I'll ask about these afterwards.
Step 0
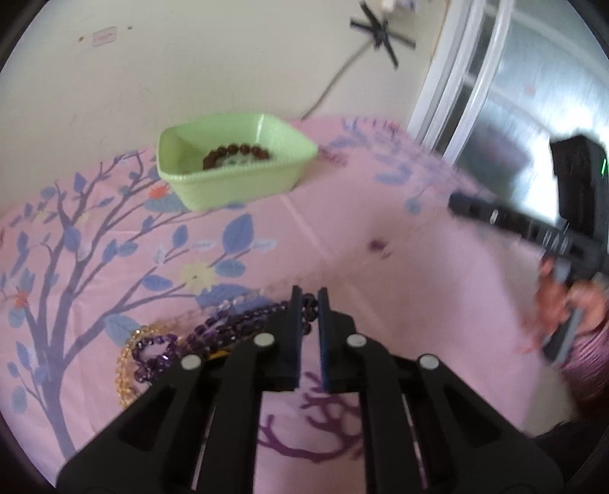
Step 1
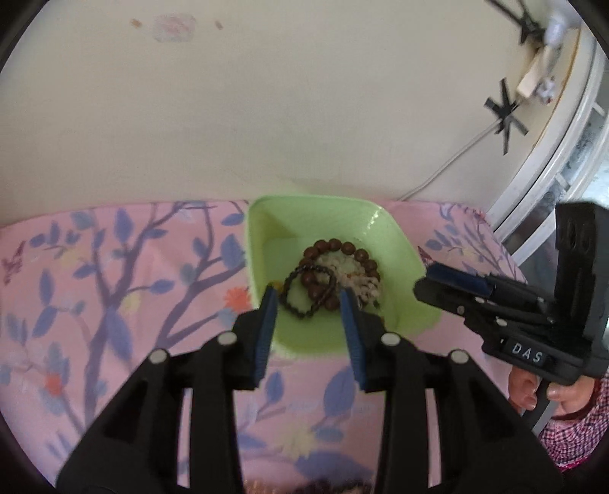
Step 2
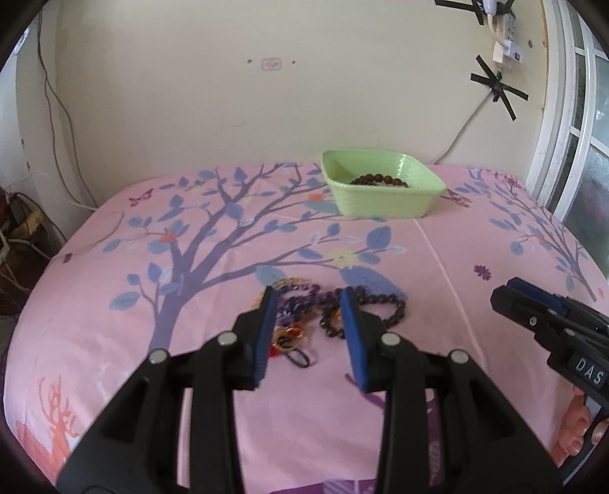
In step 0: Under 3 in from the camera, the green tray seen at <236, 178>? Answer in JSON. {"estimate": false}
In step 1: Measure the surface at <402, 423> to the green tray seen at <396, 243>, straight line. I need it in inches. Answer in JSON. {"estimate_in": 9.3}
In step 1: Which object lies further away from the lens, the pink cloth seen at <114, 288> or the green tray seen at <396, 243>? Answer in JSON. {"estimate": "green tray"}
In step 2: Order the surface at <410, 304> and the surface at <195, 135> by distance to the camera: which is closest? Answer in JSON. {"estimate": "surface at <410, 304>"}
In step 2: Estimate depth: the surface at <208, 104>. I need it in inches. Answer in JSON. {"estimate_in": 14.1}
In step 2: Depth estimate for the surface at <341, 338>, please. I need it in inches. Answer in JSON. {"estimate_in": 6.9}
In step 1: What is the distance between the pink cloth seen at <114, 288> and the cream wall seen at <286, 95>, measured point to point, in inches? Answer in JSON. {"estimate_in": 10.1}
